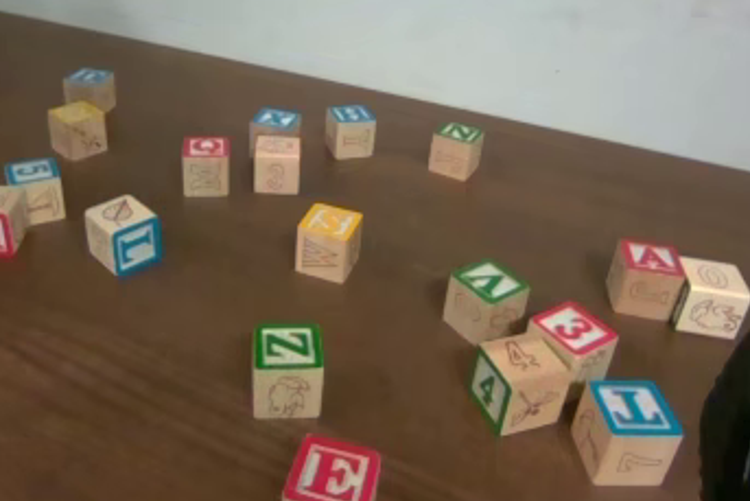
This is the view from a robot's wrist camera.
the cube near (x=628, y=432) distance along gripper axis (centimeters) ... 14.2
the cube near (x=628, y=432) L-R distance from jaws (centimeters; positive means right) ... +13.1
the cube near (x=628, y=432) height off gripper centerline, wrist view (centimeters; positive means down) ... +14.4
